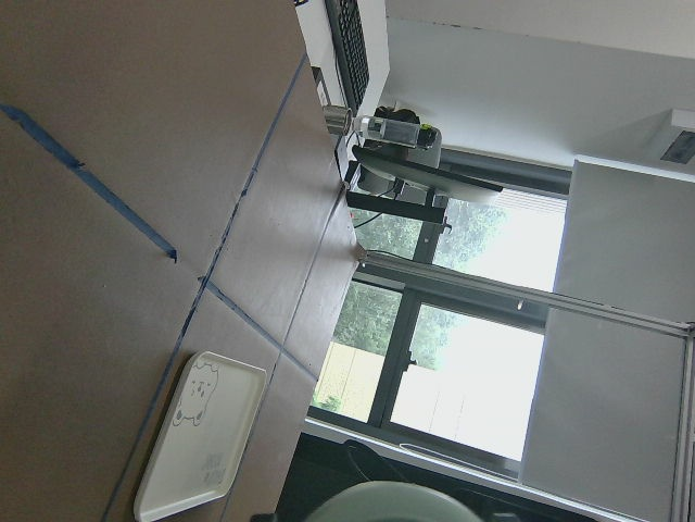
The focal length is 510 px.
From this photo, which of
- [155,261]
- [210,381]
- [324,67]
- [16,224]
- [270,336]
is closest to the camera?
[16,224]

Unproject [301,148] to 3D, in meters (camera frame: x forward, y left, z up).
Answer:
(0.866, 0.080, 0.198)

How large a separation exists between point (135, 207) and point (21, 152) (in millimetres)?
137

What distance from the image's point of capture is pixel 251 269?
78.3 centimetres

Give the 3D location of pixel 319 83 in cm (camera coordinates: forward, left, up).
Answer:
(96.7, 5.4, 34.6)

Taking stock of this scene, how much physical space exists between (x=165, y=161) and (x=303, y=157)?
397 mm

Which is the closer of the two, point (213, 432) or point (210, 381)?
point (210, 381)

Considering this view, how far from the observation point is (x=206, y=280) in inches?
25.74

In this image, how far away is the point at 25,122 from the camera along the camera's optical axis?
352mm

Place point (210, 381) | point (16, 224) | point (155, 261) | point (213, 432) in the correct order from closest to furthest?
point (16, 224) < point (155, 261) < point (210, 381) < point (213, 432)

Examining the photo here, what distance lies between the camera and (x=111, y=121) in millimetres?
430

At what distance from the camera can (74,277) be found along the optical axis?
1.417ft

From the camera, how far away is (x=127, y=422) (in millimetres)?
556

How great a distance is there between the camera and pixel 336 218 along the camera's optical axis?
3.870 ft

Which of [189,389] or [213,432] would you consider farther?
[213,432]

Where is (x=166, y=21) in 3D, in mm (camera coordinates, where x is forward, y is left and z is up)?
(468, 168, 225)

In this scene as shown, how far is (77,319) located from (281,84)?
445 mm

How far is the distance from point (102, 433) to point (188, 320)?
0.534 ft

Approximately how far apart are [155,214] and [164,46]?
0.533ft

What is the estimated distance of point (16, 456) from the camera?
0.41 metres

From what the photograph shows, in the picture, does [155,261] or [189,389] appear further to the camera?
[189,389]

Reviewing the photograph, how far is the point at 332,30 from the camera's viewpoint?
1.14 metres

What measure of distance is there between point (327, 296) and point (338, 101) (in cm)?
50.2
